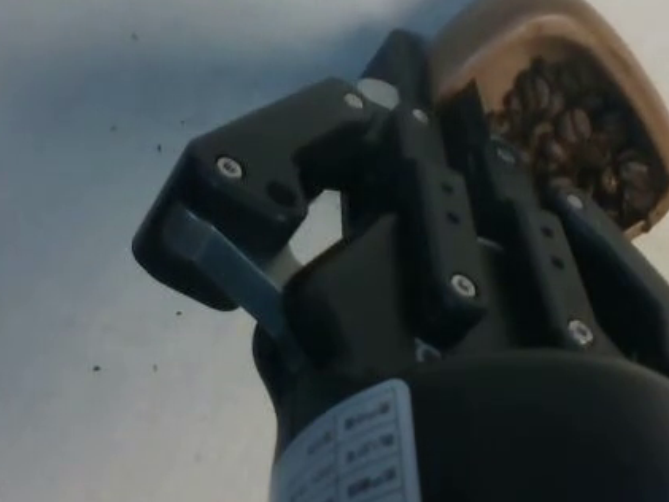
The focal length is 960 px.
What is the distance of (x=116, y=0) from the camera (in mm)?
246

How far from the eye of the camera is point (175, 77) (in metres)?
0.261

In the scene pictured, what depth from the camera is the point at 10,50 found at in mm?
250

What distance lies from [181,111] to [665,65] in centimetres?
13.8

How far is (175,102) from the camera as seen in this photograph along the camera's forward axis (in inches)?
10.46

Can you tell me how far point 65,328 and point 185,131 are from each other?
0.082 metres

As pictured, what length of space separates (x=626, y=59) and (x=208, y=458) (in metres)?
0.200

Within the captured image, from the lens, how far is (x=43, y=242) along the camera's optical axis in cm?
28.7

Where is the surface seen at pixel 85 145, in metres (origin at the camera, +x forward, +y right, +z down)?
(0.270, -0.071, -0.030)

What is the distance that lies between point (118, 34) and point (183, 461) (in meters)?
0.167

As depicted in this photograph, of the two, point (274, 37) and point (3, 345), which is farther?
point (3, 345)

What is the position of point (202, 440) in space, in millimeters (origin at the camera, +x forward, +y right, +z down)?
(347, -47, 68)

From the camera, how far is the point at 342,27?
259mm

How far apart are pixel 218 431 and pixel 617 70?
18.4 centimetres

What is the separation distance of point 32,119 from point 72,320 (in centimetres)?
7.3

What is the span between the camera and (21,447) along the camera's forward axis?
336 mm

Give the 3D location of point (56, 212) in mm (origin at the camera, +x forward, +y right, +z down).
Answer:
(282, -82, -11)

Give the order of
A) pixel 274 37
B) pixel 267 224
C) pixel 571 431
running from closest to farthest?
pixel 571 431 → pixel 267 224 → pixel 274 37

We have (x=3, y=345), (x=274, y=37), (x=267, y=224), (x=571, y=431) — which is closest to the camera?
(x=571, y=431)

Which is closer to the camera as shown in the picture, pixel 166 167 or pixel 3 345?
pixel 166 167

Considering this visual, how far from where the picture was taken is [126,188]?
0.918 ft

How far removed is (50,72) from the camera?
0.255 m
